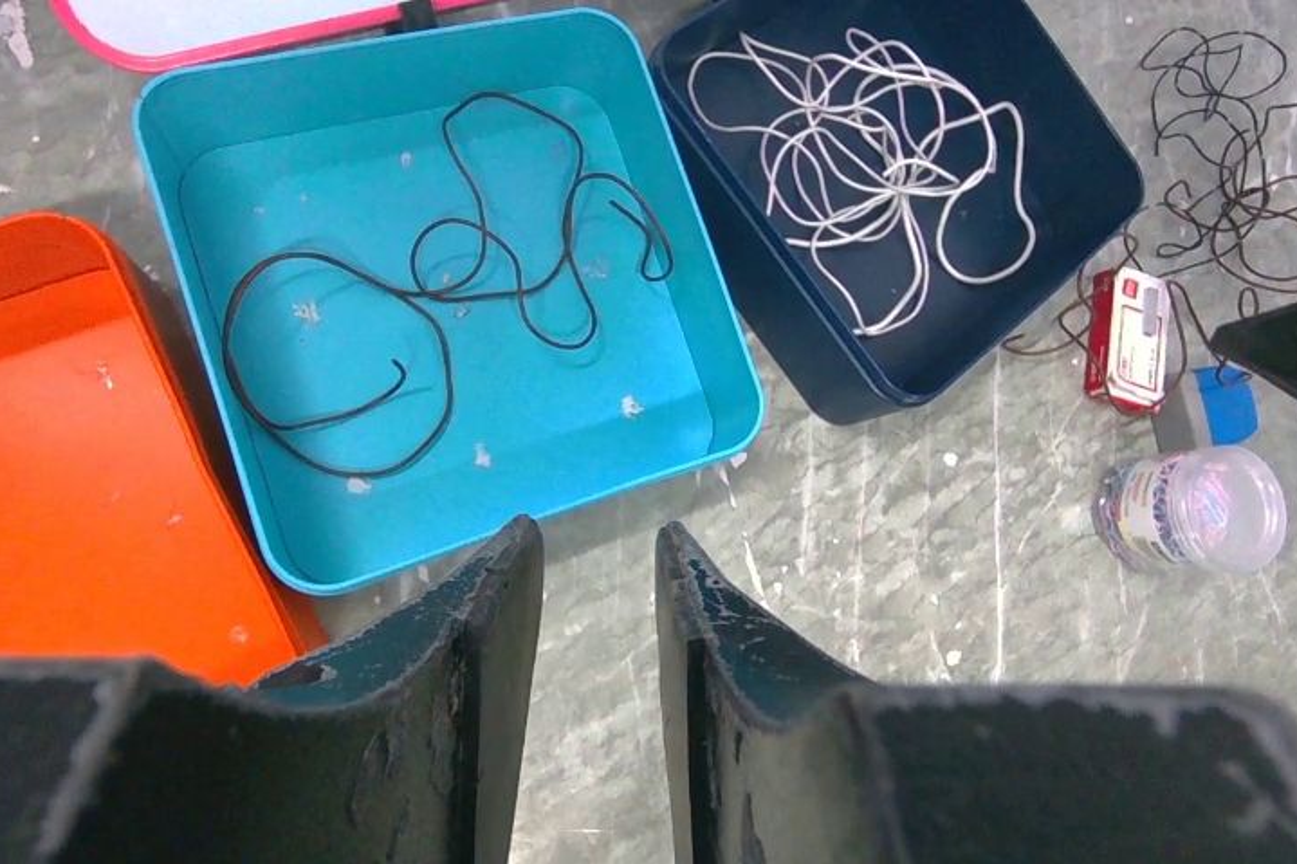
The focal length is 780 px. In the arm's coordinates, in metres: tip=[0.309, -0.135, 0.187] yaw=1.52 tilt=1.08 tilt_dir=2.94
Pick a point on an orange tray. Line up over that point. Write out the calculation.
Orange tray: pixel (60, 542)
Where the gripper would land: (496, 552)
Gap right in the picture ~ -0.157 m
Gap up in the picture ~ 0.000 m
Picture right, in the arm's axes = (cos(yaw), sin(yaw)) = (cos(1.52), sin(1.52)) = (0.051, 0.999)
Picture up, in the arm's axes = (-sin(yaw), cos(yaw)) = (-0.999, 0.051)
Move = gap right * picture right + gap up * picture up = -0.157 * (0.051, 0.999) + 0.000 * (-0.999, 0.051) = (-0.008, -0.157) m
Goal = tip + move = (0.309, -0.135) + (-0.008, -0.157) = (0.301, -0.292) m
Length of the move = sqrt((-0.008)**2 + (-0.157)**2) = 0.157 m
Already lined up (within 0.02 m)? 0.157 >= 0.02, so no
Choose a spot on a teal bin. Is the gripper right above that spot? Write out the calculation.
Teal bin: pixel (289, 139)
Where the gripper would land: (496, 552)
Gap right in the picture ~ -0.093 m
Gap up in the picture ~ 0.166 m
Picture right, in the arm's axes = (cos(yaw), sin(yaw)) = (cos(1.52), sin(1.52)) = (0.051, 0.999)
Picture up, in the arm's axes = (-sin(yaw), cos(yaw)) = (-0.999, 0.051)
Move = gap right * picture right + gap up * picture up = -0.093 * (0.051, 0.999) + 0.166 * (-0.999, 0.051) = (-0.171, -0.084) m
Goal = tip + move = (0.309, -0.135) + (-0.171, -0.084) = (0.138, -0.219) m
Length of the move = sqrt((-0.171)**2 + (-0.084)**2) = 0.191 m
Lined up (within 0.02 m)? 0.191 >= 0.02, so no
